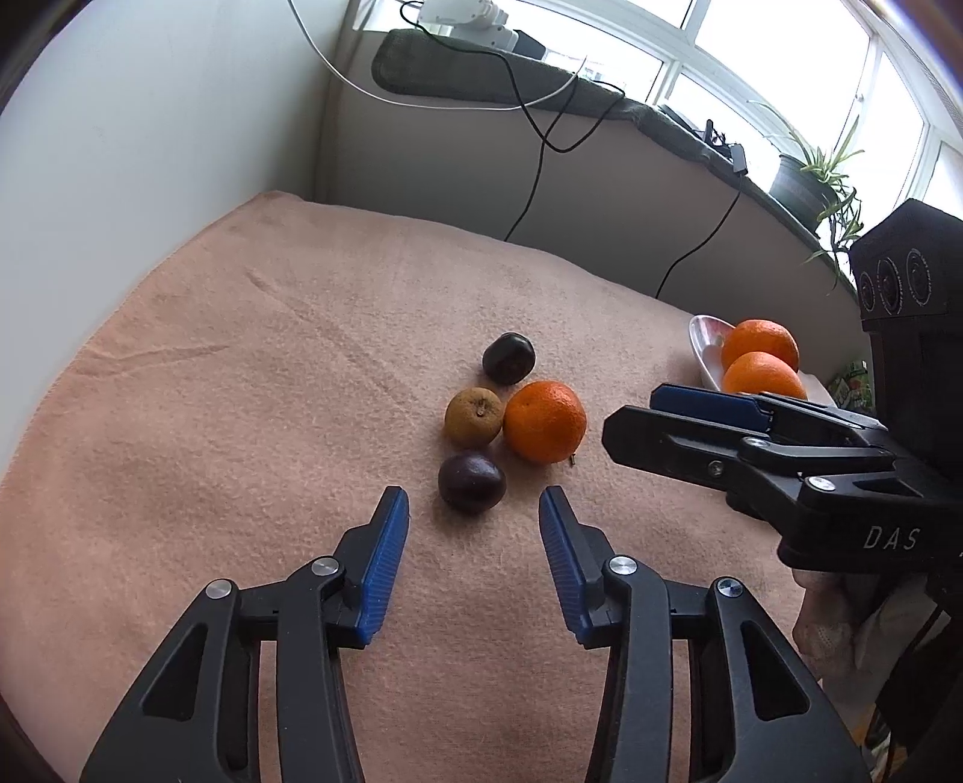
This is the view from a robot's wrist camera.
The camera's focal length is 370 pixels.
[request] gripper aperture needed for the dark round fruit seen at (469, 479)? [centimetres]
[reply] Around 2.5 centimetres.
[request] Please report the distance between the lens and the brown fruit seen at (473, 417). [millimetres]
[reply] Around 152 millimetres.
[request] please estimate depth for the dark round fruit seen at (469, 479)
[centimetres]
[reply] Around 13.2 centimetres.
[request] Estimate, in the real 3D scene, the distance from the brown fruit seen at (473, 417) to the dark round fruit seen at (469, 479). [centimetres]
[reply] Around 2.9 centimetres.
